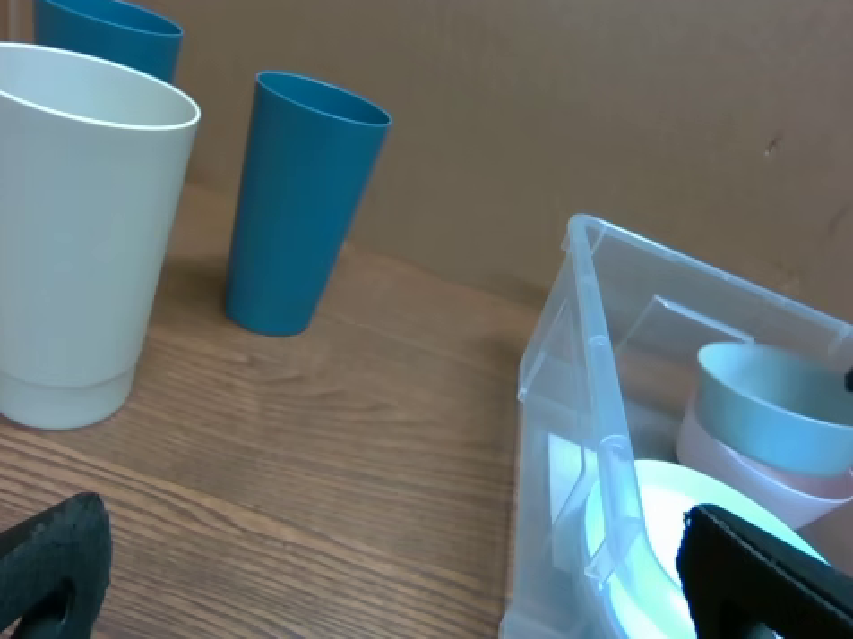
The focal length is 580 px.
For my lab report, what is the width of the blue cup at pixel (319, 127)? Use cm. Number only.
7.4
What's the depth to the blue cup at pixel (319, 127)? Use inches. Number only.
13.3
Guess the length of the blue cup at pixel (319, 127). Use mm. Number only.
180
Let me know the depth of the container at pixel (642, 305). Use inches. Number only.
19.1
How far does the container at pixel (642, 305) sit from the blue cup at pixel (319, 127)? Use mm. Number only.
305
